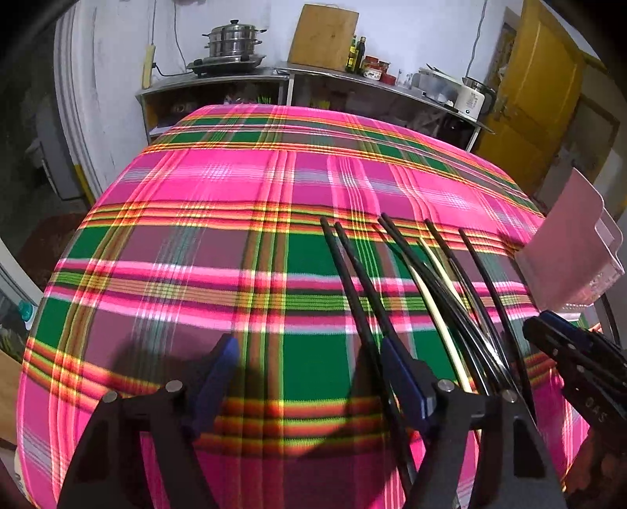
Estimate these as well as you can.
Work out how far the spot at x=424, y=182 is from the spot at x=449, y=156. Measure in inches.
Somewhere around 8.1 inches.
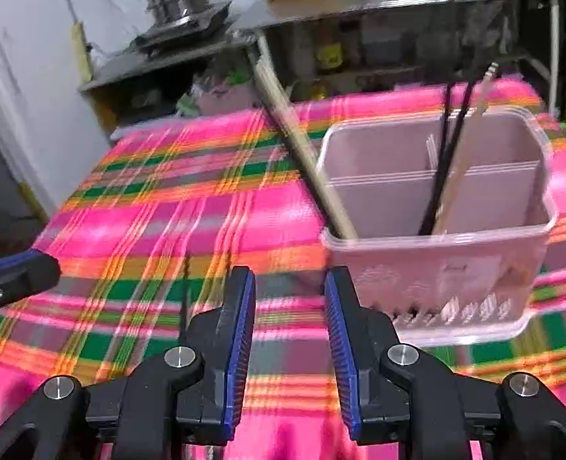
Work out how far the spot at x=340, y=451 is from the spot at x=453, y=26. Measure in inches.
Somewhere around 61.2 inches.
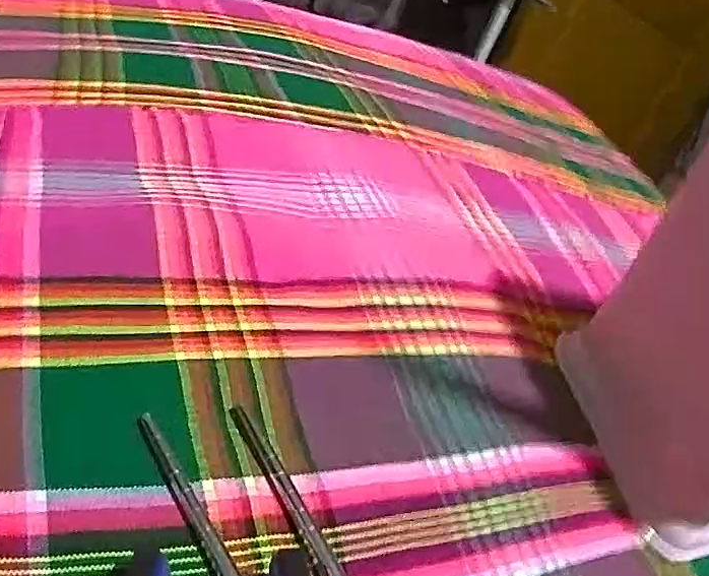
Work out how far the spot at x=408, y=21 is from the spot at x=361, y=4. Measure in inches.
Somewhere around 5.9 inches.
